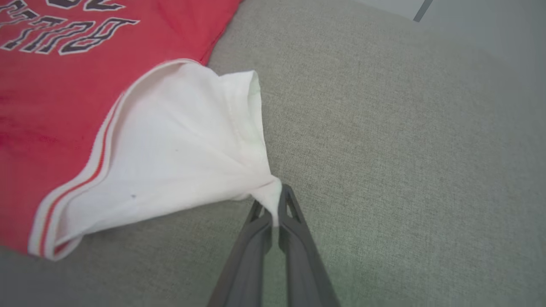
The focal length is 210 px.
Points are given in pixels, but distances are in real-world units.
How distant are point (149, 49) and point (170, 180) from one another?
0.12 metres

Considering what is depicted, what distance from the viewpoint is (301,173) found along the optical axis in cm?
16.0

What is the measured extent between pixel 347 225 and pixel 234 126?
10.4 centimetres

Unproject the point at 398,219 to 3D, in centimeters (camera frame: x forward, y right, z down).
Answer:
(15.4, 9.2, 4.9)

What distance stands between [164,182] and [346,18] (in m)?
0.28

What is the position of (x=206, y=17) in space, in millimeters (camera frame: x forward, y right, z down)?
(201, -64, -131)

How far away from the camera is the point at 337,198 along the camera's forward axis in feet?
0.51

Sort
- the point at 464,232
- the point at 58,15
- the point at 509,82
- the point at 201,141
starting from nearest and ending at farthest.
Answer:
the point at 201,141
the point at 464,232
the point at 58,15
the point at 509,82

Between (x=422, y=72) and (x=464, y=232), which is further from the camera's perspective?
(x=422, y=72)

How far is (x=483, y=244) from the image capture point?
0.15 metres

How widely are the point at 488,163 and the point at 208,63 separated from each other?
0.27 metres

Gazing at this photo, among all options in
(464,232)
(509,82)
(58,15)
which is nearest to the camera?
(464,232)

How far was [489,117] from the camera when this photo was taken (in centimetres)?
22.1

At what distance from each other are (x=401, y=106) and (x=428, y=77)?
0.230 feet

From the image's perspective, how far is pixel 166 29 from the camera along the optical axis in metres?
0.19

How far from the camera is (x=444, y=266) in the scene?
0.14 meters

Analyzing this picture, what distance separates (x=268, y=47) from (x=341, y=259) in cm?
19.7

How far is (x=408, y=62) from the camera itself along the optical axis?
24.0cm

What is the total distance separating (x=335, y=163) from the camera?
0.545 ft

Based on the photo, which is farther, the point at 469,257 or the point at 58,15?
the point at 58,15

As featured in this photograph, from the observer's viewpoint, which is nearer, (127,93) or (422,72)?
(127,93)

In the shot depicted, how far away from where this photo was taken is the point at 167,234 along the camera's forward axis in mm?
131

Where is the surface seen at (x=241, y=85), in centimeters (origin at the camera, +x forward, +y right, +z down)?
(14.0, -2.1, -4.5)
